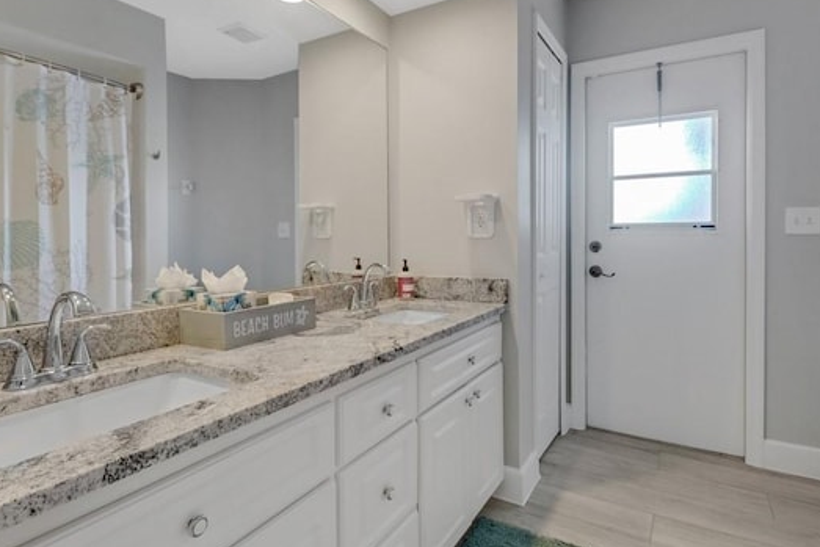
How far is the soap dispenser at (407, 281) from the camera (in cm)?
220.3
